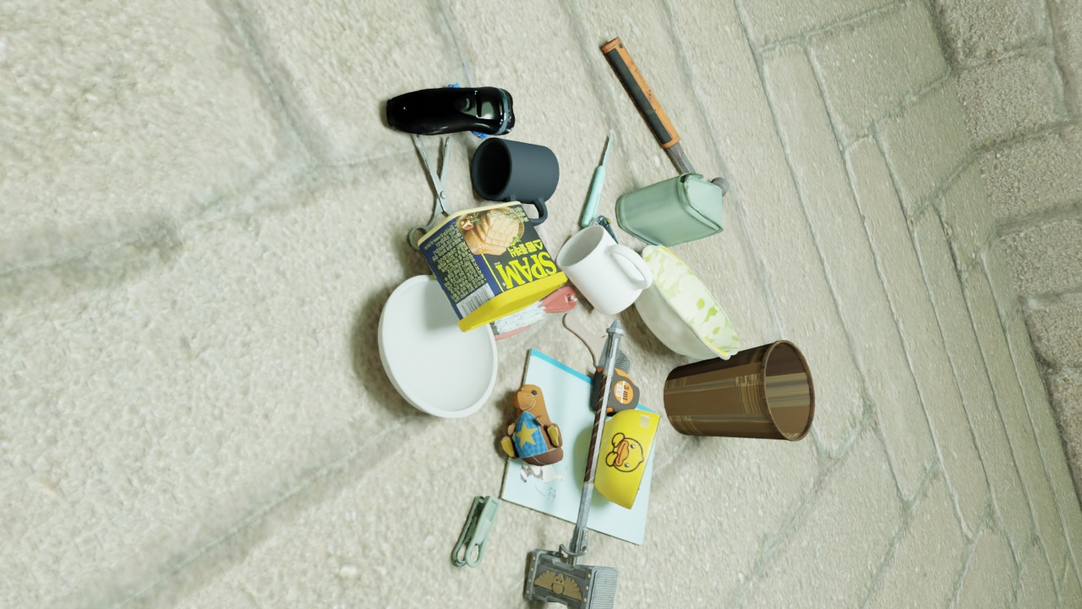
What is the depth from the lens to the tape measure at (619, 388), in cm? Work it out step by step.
Opposite edges: (590, 391), (639, 391)
Real size across the line of sight ≈ 6.2 cm
Size in the image = 639 - 590 = 49 px
Focal length ≈ 780 px
Depth = focal length · real size / size in the image = 780 · 6.2 / 49 = 98.7 cm
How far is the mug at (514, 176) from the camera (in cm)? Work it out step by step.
Opposite edges: (470, 163), (555, 189)
Real size across the line of sight ≈ 10.4 cm
Size in the image = √((555 - 470)² + (189 - 163)²) = 89 px
Depth = focal length · real size / size in the image = 780 · 10.4 / 89 = 91.1 cm
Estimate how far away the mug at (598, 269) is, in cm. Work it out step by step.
Opposite edges: (574, 233), (634, 301)
Real size across the line of sight ≈ 11.3 cm
Size in the image = √((634 - 574)² + (301 - 233)²) = 91 px
Depth = focal length · real size / size in the image = 780 · 11.3 / 91 = 96.9 cm
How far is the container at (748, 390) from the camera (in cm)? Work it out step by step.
Opposite edges: (663, 391), (814, 391)
Real size across the line of sight ≈ 20.8 cm
Size in the image = 814 - 663 = 151 px
Depth = focal length · real size / size in the image = 780 · 20.8 / 151 = 107.4 cm
